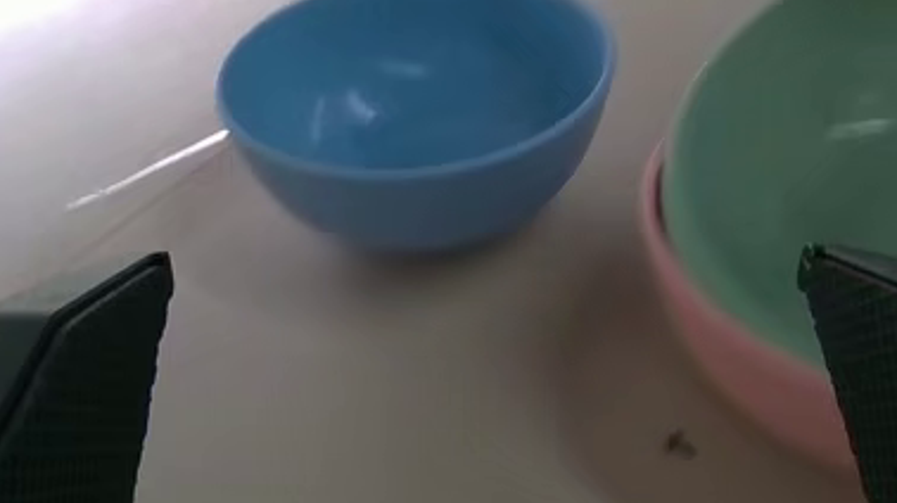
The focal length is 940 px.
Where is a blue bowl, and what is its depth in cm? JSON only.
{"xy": [411, 110], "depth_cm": 35.1}
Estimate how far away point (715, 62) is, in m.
0.27
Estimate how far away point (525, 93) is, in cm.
33.9
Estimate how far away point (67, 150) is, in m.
0.41
